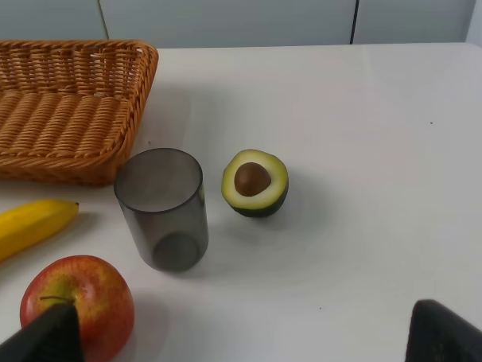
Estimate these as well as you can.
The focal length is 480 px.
By how much, and which way, is the red apple located at (85,282) off to the side of the gripper, in cm?
=> left 10.4
Are my fingertips within 60 centimetres of the banana located at (21,227)?
=> Yes.
how much further forward from the gripper tips to the red apple located at (85,282)
In cm, please. Number only.
=> 19.5
